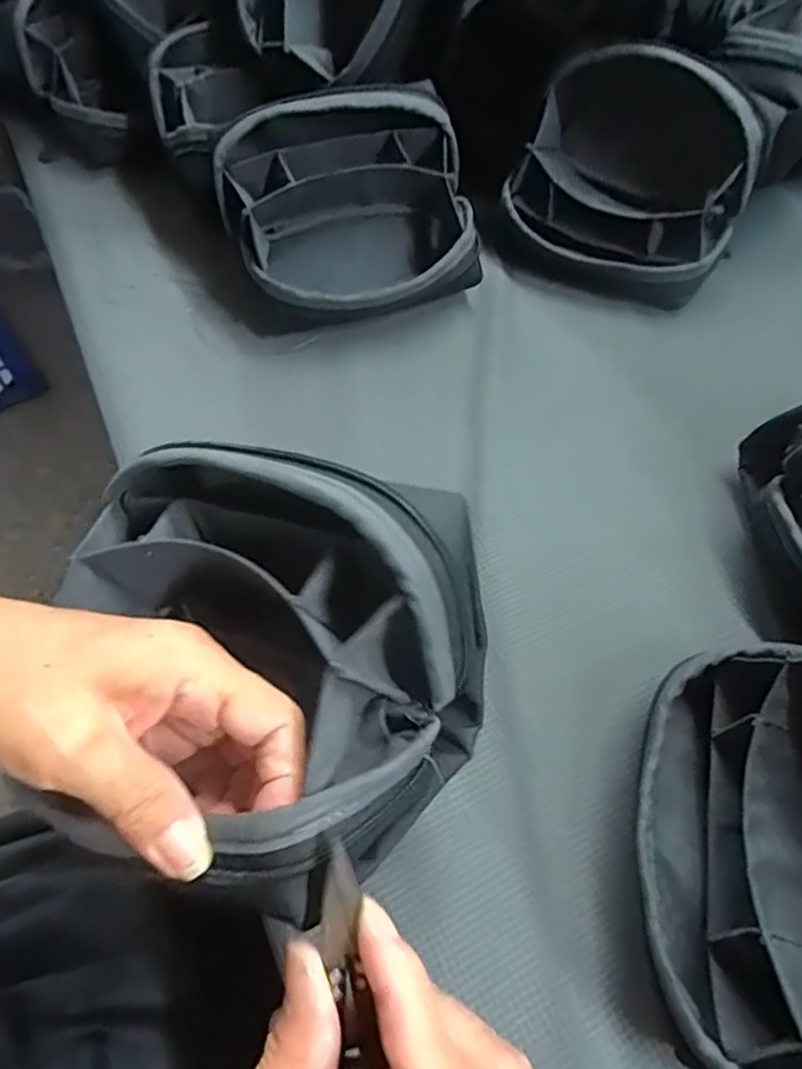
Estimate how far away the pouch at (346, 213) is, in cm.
45.6
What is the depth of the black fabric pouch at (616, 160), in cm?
46.9
